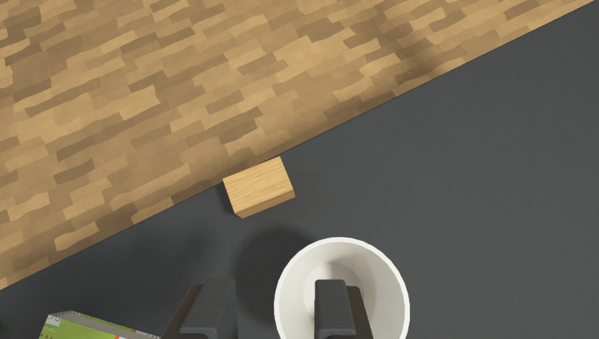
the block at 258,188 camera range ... 30.7 centimeters
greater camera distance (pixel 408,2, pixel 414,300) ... pixel 408,2
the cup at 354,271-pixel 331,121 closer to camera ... the cup at 354,271
